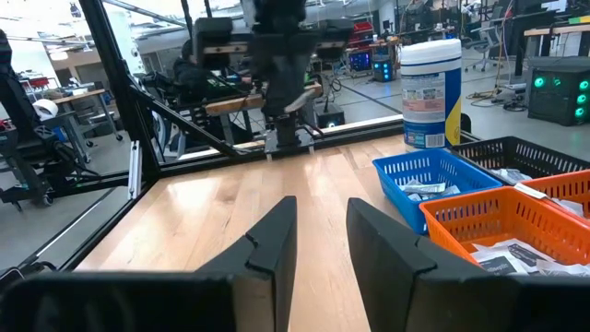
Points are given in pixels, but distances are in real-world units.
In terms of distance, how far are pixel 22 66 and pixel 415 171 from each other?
15.585 feet

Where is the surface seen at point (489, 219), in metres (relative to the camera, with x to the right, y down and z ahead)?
(0.239, 0.064, 0.363)

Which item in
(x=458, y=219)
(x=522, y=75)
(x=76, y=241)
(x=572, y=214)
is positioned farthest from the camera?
(x=522, y=75)

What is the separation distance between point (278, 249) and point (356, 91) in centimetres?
440.1

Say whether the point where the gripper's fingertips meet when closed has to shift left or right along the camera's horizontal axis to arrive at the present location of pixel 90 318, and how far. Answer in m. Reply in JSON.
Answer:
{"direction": "left", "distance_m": 0.034}

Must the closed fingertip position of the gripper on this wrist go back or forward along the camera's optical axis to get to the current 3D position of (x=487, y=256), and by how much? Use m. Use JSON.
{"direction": "forward", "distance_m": 0.211}

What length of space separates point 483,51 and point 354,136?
14.562ft

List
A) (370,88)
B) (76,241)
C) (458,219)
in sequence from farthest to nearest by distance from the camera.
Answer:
(370,88), (76,241), (458,219)

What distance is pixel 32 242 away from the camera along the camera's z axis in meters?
1.924

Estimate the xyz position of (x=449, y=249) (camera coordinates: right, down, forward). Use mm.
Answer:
(148, 79, 284)

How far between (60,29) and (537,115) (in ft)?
17.942

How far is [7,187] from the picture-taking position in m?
2.370

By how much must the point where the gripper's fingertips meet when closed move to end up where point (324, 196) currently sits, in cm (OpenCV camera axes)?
(4.1, 3.5, 42.9)

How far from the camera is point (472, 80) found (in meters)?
4.076

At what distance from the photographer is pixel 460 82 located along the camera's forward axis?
546 mm

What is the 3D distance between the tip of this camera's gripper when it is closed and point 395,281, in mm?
45

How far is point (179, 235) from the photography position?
19.22 inches

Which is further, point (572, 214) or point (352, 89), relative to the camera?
point (352, 89)

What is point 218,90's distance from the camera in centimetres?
167.9

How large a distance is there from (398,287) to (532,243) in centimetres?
36.1

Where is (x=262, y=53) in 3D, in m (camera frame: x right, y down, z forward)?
(-0.038, -0.133, 0.347)

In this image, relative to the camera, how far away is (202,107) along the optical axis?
63.91 inches

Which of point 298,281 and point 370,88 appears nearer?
point 298,281

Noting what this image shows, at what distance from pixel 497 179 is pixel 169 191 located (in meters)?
0.624

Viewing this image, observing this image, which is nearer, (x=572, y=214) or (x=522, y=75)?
(x=572, y=214)

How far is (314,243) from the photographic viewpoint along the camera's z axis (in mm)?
416

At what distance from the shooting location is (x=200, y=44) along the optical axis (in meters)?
0.320
